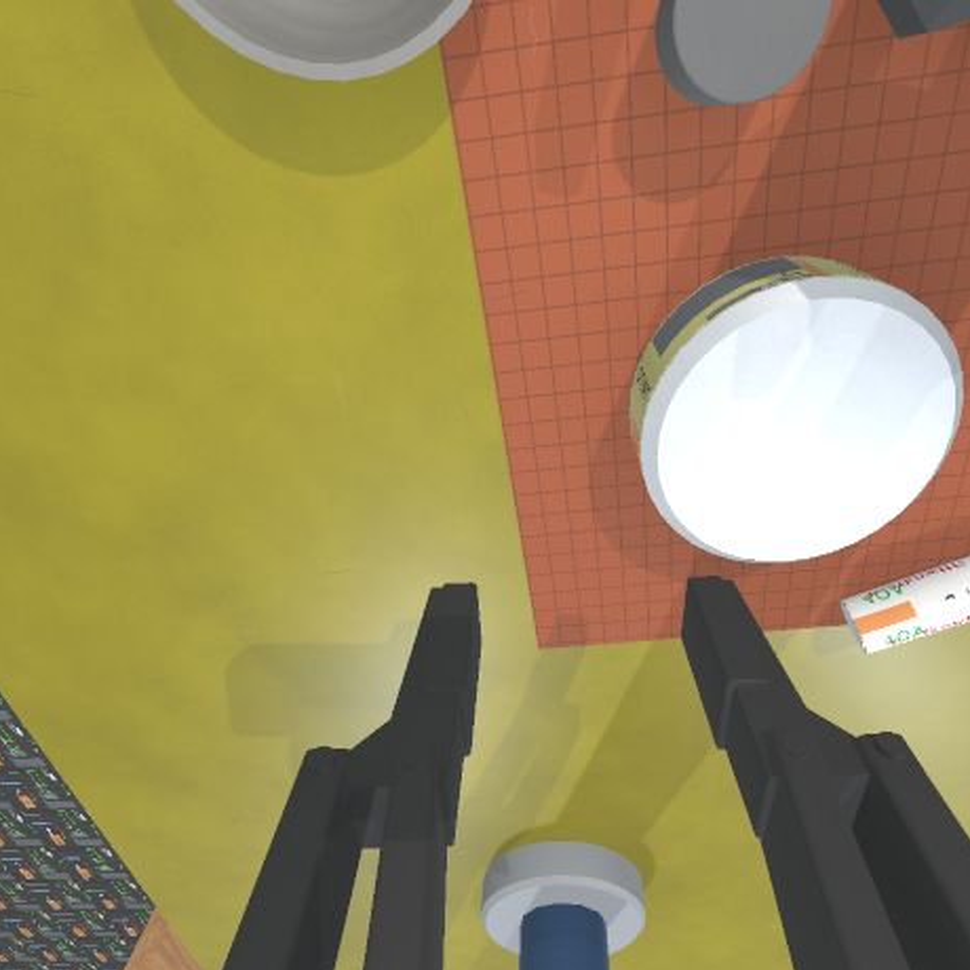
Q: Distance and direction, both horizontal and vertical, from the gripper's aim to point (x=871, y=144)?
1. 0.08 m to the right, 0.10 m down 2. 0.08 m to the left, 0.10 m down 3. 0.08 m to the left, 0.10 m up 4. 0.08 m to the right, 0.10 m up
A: 4
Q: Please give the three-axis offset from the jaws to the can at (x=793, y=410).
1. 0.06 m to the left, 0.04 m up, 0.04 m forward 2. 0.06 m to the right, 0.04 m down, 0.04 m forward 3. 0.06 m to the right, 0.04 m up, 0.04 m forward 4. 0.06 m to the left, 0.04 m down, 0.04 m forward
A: 3
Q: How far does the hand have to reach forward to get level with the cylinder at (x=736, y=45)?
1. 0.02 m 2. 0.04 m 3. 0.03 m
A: 2
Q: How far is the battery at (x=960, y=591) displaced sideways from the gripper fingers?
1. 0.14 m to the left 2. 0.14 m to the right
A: 2
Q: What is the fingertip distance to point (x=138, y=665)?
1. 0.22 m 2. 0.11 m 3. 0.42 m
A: 1
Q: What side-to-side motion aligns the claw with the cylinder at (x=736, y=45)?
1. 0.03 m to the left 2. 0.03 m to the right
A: 2
